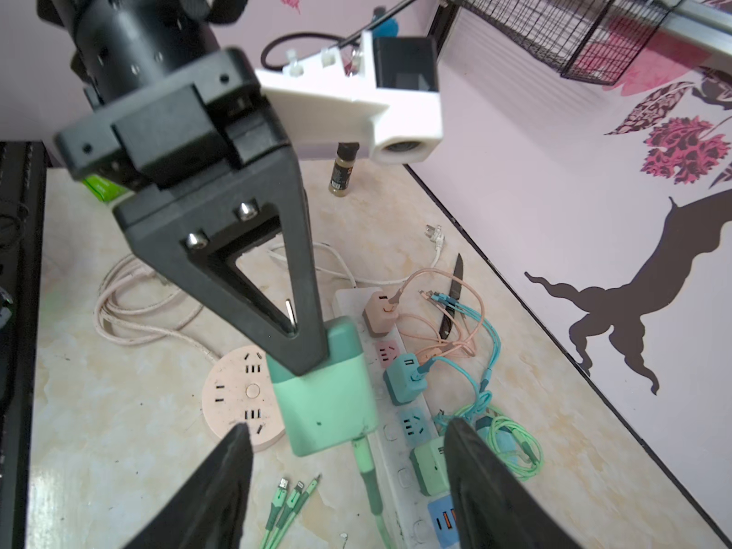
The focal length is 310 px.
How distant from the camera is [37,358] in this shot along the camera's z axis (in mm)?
303

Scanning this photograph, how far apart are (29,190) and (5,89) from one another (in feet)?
0.474

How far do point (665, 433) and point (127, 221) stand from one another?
738 millimetres

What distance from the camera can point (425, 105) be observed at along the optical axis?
0.137 meters

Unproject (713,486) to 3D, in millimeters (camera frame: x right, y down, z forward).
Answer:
(506, 288, 491)

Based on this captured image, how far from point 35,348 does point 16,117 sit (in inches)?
14.47

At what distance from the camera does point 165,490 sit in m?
0.282

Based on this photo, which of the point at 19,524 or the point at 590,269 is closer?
the point at 19,524

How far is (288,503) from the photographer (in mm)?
305

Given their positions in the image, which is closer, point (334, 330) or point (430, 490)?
point (334, 330)

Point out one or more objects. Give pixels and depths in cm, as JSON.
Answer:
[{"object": "mint green plug", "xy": [325, 404], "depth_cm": 13.0}, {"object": "peach plug", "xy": [380, 311], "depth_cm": 39.6}, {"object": "teal plug", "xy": [404, 377], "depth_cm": 35.2}, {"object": "white power strip", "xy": [390, 429], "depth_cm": 35.6}]

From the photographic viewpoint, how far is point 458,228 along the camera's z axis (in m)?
0.733

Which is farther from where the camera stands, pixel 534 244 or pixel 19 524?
pixel 534 244

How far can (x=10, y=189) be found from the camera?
39.5cm

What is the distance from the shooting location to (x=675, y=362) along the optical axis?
49.9cm

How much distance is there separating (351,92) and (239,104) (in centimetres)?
4.9

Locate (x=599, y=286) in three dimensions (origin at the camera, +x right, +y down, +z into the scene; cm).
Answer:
(40.1, 1.8, 55.5)

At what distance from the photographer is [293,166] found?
0.359ft
